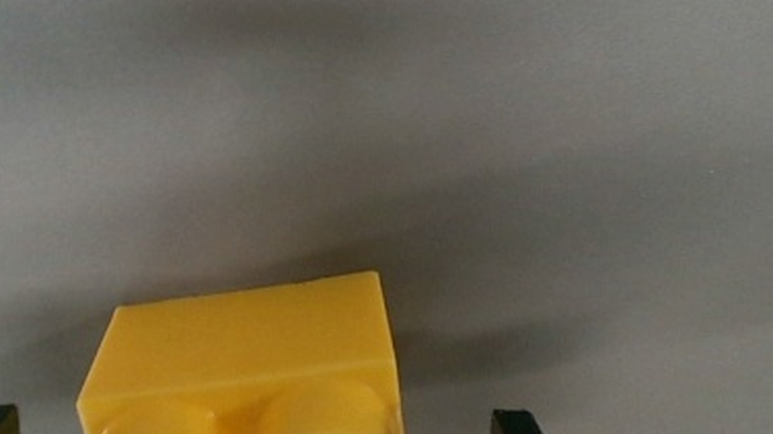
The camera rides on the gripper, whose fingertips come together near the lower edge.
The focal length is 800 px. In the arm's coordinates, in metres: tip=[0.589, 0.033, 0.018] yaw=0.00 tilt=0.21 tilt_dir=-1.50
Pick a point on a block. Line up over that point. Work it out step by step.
Block: at (227, 404)
Where the gripper would land: (258, 427)
Error right in the picture: about -0.005 m
Error up in the picture: about 0.012 m
Picture right, in the arm's axes = (cos(yaw), sin(yaw)) = (cos(0.00), sin(0.00)) = (1.000, 0.000)
Picture up, in the arm's axes = (-sin(yaw), cos(yaw)) = (0.000, 1.000)
Move = error right * picture right + error up * picture up = -0.005 * (1.000, 0.000) + 0.012 * (0.000, 1.000) = (-0.005, 0.012) m
Target = tip + move = (0.589, 0.033) + (-0.005, 0.012) = (0.584, 0.045) m
Length of the move = sqrt((-0.005)^2 + 0.012^2) = 0.013 m
Lined up before moving (within 0.02 m)? 0.013 < 0.02, so yes
